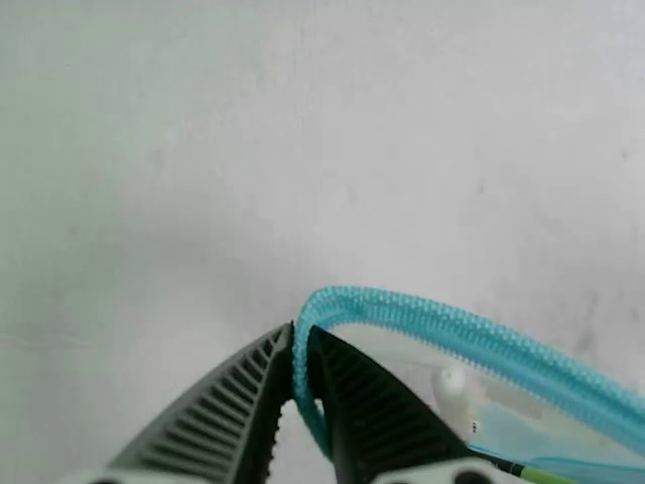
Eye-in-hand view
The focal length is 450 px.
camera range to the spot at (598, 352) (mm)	275
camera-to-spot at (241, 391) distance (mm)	101
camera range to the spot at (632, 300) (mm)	277
